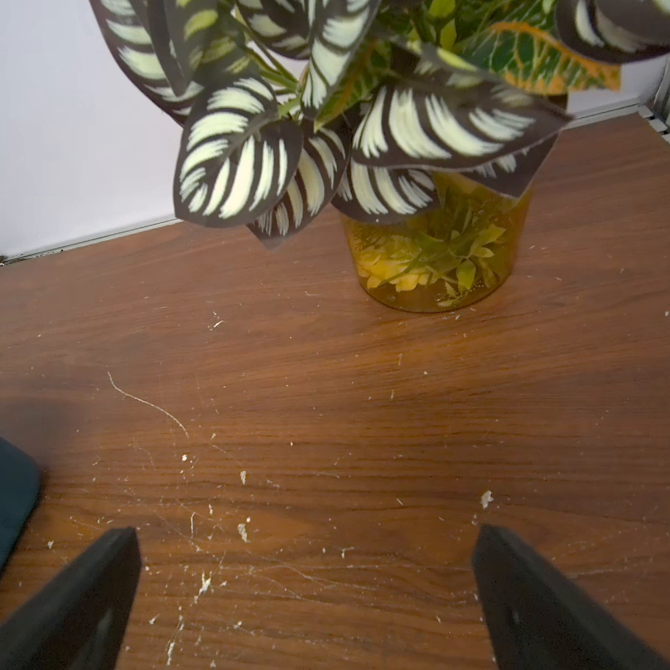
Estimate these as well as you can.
| TCP line-up move for the amber translucent pot at column 432, row 263 (m) | 0.10 to the right, 0.01 up |
| lateral move to align with the potted plant at column 410, row 131 (m) | 0.03 to the right |
| end effector approach offset of the potted plant at column 410, row 131 (m) | 0.07 |
| end effector to the amber translucent pot at column 432, row 263 axial (m) | 0.22 |
